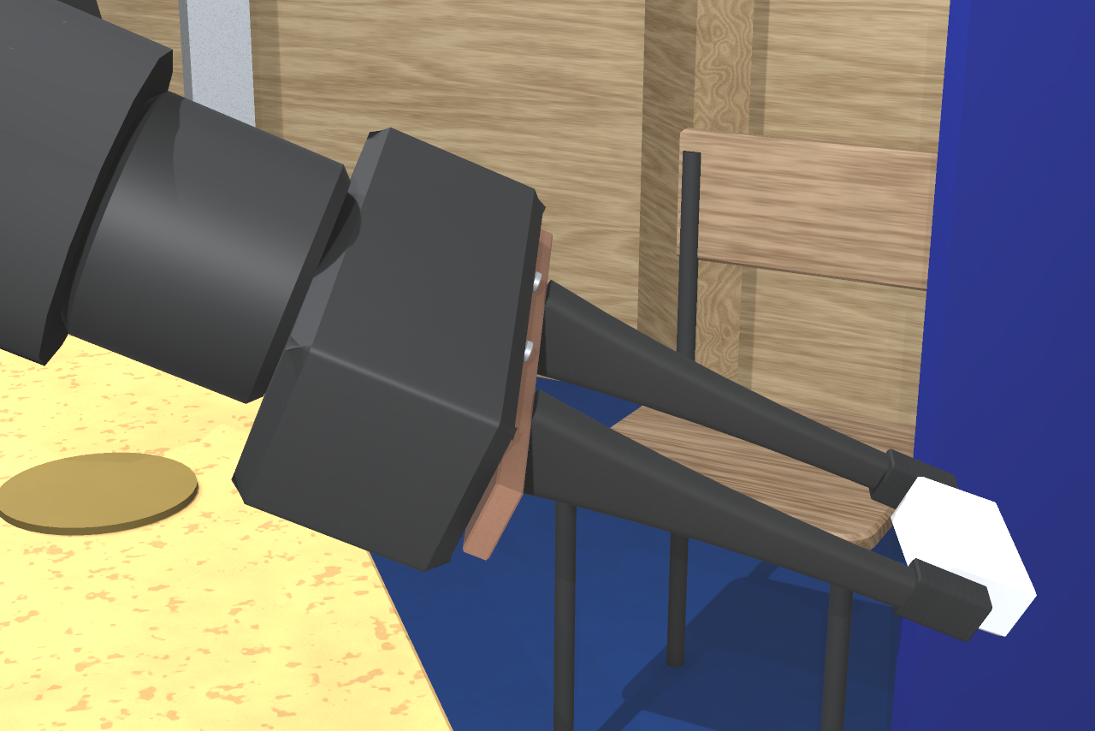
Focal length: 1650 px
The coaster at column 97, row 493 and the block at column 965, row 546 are 0.549 m apart.
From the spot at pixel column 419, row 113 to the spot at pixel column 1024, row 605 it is 3.602 m.
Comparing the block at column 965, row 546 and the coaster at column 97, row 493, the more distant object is the coaster.
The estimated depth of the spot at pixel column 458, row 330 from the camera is 0.352 m.
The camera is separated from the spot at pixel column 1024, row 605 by 0.396 m.
